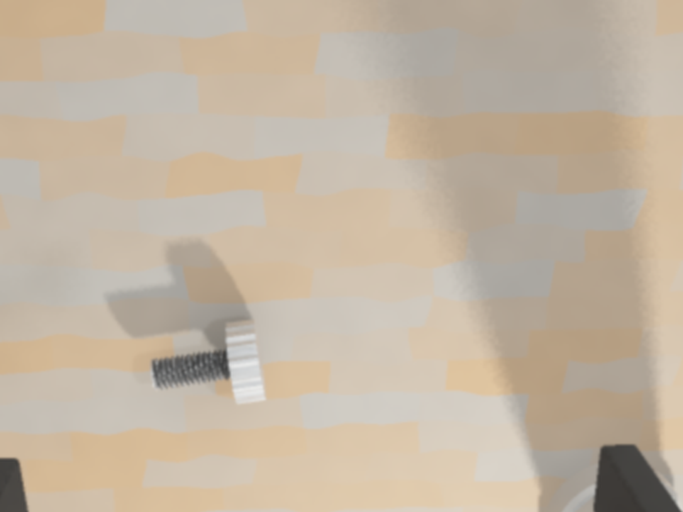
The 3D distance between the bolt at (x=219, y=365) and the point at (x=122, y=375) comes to 7.1 centimeters.
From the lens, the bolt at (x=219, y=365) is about 47.3 centimeters away.
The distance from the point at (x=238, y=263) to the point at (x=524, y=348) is 18.8 centimeters.
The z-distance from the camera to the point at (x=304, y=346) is 50.7 centimeters.
